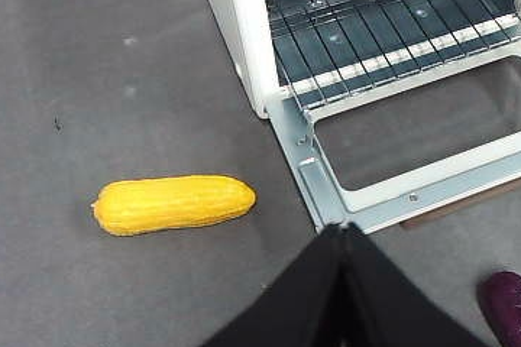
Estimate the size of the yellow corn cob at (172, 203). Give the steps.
Actual span ≈ 13.7 cm
Edge pixels: (93, 210), (254, 197)
Span in the image = √((254 − 93)² + (210 − 197)²) = 162 px
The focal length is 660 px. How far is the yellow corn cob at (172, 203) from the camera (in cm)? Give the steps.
Distance = focal length × actual span / span in the image = 660 × 13.7 / 162 = 55.8 cm
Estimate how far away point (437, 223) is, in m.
0.584
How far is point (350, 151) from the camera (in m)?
0.634
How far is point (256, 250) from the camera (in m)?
0.574
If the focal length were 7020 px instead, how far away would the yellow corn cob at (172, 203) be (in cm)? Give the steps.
Distance = focal length × actual span / span in the image = 7020 × 13.7 / 162 = 593.7 cm
